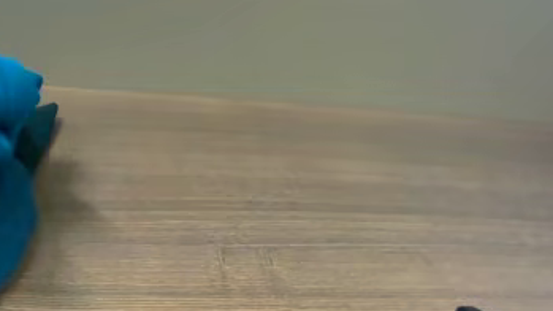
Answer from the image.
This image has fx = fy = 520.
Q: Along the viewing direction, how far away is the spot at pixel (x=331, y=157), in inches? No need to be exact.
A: 22 inches
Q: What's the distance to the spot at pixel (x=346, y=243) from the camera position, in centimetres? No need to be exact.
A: 43 centimetres
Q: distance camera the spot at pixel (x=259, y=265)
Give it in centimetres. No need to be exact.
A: 38 centimetres
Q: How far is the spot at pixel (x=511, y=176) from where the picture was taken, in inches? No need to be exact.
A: 23 inches
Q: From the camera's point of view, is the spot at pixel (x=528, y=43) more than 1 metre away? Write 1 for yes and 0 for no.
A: 0
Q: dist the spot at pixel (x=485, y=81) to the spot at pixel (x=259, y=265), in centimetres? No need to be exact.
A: 47 centimetres
